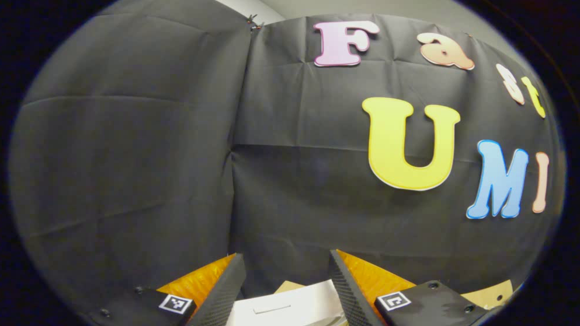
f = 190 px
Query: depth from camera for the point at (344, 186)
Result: About 60.5 cm.
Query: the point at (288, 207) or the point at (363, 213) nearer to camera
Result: The point at (363, 213).
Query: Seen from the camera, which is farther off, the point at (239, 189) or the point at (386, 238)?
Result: The point at (239, 189).
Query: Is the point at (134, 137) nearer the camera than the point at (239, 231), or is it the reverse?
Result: The point at (134, 137).
